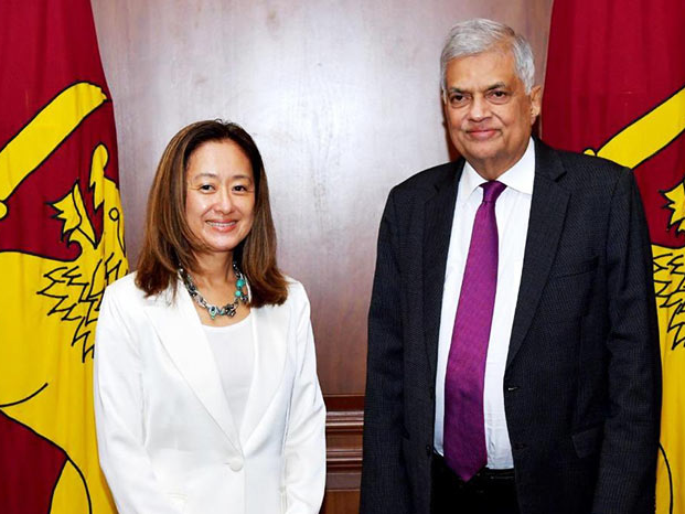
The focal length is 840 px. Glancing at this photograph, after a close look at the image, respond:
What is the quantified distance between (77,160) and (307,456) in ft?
3.72

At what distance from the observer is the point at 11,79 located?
2441 millimetres

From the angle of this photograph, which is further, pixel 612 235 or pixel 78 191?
pixel 78 191

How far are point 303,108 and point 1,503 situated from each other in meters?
1.61

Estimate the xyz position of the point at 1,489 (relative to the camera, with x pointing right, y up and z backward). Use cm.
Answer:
(-102, -69, -251)

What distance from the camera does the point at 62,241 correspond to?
2492 millimetres

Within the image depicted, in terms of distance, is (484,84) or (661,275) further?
(661,275)

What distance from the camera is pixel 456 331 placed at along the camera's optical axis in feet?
6.50

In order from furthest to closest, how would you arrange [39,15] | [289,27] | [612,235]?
1. [289,27]
2. [39,15]
3. [612,235]

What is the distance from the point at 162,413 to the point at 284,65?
4.92 feet

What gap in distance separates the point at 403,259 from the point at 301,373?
1.27 ft

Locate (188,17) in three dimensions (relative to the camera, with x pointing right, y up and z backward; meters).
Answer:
(-0.54, 0.84, -2.94)

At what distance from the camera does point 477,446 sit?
1.94m

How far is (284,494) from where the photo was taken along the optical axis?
2008mm

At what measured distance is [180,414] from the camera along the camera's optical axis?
6.18 feet

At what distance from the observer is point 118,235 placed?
2.60 metres

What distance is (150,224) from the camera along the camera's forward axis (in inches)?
77.4

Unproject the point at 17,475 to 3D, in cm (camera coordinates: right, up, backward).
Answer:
(-97, -66, -252)

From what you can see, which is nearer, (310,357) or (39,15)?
(310,357)

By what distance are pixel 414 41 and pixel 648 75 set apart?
84 centimetres

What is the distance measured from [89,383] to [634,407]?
1.57 metres

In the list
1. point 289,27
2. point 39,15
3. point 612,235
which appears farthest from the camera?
point 289,27

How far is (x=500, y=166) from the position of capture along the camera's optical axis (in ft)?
6.76
